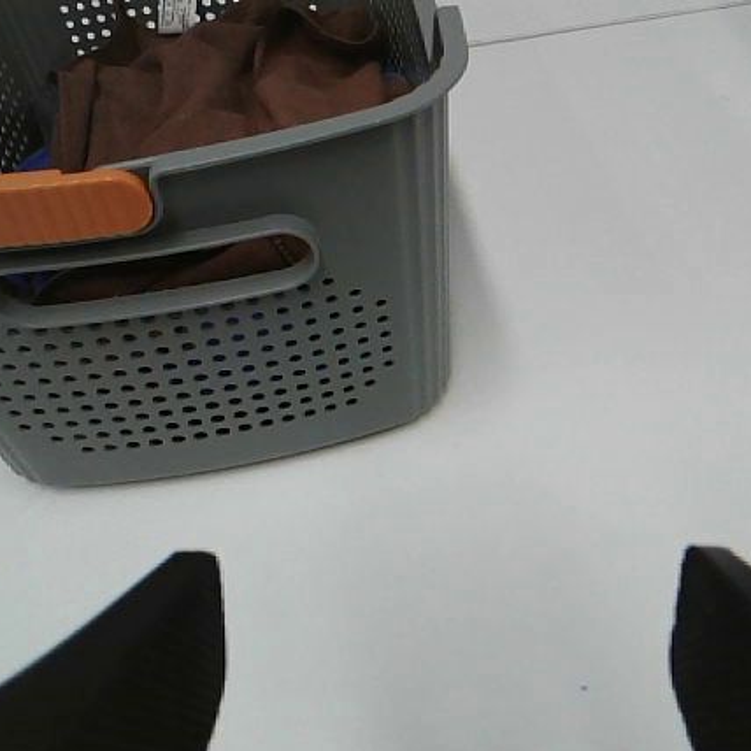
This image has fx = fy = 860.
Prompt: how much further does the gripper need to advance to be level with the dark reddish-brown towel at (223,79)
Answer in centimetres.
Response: Roughly 39.7 centimetres.

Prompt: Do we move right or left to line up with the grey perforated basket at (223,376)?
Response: Left, as far as I can tell.

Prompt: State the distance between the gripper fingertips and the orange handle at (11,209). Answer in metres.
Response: roughly 0.233 metres

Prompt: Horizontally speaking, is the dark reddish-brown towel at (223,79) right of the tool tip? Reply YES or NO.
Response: NO

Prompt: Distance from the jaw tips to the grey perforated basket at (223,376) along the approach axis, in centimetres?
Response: About 25.3 centimetres.

